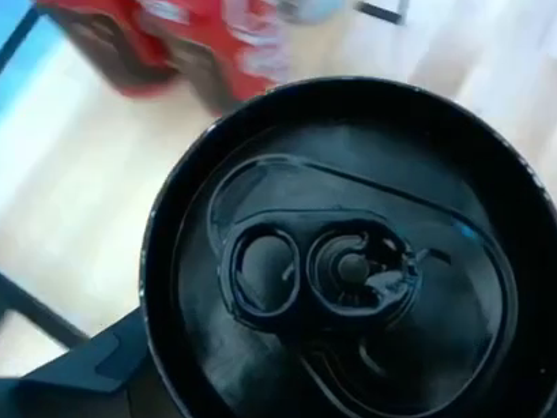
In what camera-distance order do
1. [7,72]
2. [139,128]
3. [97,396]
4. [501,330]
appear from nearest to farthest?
1. [97,396]
2. [501,330]
3. [139,128]
4. [7,72]

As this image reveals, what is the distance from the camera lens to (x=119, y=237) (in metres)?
0.445

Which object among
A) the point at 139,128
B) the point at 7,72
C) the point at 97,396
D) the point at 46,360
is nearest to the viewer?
the point at 97,396

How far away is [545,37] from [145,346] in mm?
511

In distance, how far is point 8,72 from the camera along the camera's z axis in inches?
58.89

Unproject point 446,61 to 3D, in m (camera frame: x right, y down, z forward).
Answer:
(0.168, -0.148, 0.453)

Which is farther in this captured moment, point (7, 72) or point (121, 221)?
point (7, 72)

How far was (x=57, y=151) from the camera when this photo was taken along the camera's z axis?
48.0cm

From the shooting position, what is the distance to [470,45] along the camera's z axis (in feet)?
1.491

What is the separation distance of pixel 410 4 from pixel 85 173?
1.292 feet

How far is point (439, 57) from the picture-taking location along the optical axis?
17.92 inches

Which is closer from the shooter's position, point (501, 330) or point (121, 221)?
point (501, 330)

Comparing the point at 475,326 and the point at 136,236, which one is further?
the point at 136,236

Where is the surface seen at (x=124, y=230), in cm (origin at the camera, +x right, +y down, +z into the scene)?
(-15.9, 2.2, 44.6)

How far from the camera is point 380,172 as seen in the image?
77 mm

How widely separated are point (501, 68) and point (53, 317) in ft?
1.675

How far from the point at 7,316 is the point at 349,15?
481 millimetres

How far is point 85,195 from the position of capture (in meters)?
0.463

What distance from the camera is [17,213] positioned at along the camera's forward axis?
0.465 m

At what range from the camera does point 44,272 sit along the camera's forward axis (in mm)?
444

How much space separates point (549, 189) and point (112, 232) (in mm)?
420

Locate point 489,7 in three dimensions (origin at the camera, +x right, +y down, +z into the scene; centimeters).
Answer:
(21.7, -20.8, 46.4)

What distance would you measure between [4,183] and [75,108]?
0.115 meters
